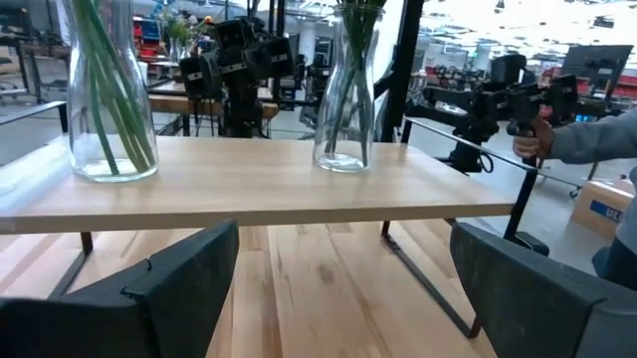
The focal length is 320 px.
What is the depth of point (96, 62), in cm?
22.1
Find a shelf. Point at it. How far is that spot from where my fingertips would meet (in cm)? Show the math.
Where the fingertips would meet: at (350, 238), depth ≈ 11.0 cm
Shelf: at (249, 187), depth ≈ 24.7 cm
Ahead = object depth − fingertip depth = 24.7 − 11.0 = 13.7 cm
Right of the fingertips ≈ -6.5 cm
Down from the fingertips ≈ -1.5 cm
Straight-line distance = √(ahead² + right² + down²) = √(13.7² + (-6.5)² + (-1.5)²) = 15.2 cm
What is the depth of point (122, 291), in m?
0.06
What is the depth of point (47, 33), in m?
4.24
